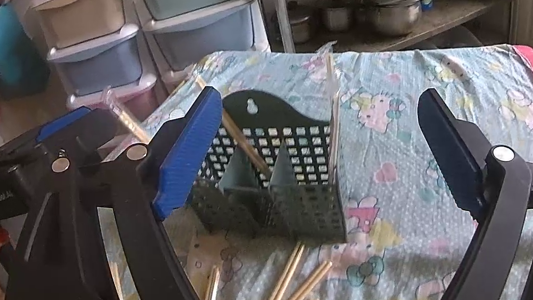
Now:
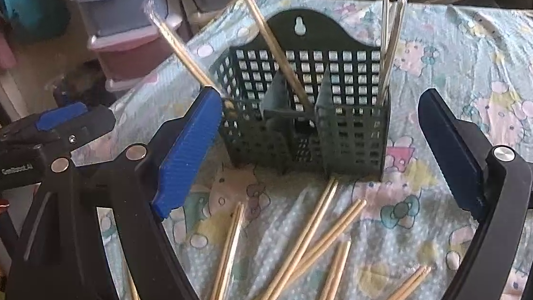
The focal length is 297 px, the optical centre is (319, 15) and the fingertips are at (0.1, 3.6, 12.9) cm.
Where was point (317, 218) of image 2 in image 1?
[286, 279]
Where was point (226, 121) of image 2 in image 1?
[194, 195]
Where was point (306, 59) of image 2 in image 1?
[262, 135]
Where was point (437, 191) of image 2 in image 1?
[400, 250]
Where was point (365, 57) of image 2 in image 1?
[318, 131]
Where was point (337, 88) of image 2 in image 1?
[295, 159]
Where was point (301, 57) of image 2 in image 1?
[257, 133]
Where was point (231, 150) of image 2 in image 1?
[202, 219]
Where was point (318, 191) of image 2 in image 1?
[286, 254]
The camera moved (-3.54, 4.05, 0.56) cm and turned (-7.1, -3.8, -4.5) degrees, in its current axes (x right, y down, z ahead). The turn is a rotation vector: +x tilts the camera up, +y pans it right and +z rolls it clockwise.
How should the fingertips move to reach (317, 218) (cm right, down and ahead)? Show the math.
Same point in image 1: (286, 279)
Lens distortion: too large to triangulate
Estimated depth: about 22.9 cm
Right of the camera: about -0.2 cm
Down from the camera: about 18.9 cm
From the fingertips = (right, down, depth) - fingertips = (-0.2, 18.9, 22.9) - (0.1, 3.6, 12.9) = (-0.3, 15.3, 10.0) cm
Between the fingers? no
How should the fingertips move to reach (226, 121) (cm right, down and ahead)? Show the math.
Same point in image 1: (194, 195)
Lens distortion: too large to triangulate
Estimated depth: about 27.6 cm
Right of the camera: about -9.4 cm
Down from the camera: about 10.7 cm
From the fingertips = (right, down, depth) - fingertips = (-9.4, 10.7, 27.6) - (0.1, 3.6, 12.9) = (-9.5, 7.1, 14.7) cm
Between the fingers? no
